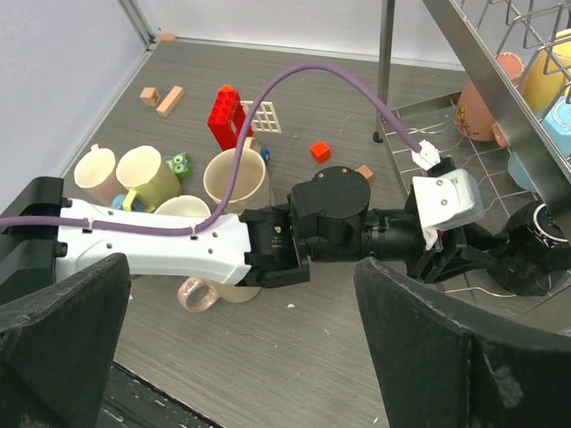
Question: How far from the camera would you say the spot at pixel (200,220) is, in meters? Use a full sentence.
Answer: The range from the camera to the spot at pixel (200,220) is 0.382 m.

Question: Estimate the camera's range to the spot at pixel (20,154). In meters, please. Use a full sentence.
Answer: Along the camera's viewing axis, the spot at pixel (20,154) is 0.799 m out.

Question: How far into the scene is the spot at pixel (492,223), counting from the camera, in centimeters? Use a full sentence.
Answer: In this image, the depth of the spot at pixel (492,223) is roughly 57.6 cm.

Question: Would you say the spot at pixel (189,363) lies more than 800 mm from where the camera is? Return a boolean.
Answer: false

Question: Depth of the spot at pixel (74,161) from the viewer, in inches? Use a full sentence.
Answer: The z-distance from the camera to the spot at pixel (74,161) is 32.5 in.

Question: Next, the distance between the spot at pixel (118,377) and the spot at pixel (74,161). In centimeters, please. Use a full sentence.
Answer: The actual distance between the spot at pixel (118,377) and the spot at pixel (74,161) is close to 49.6 cm.

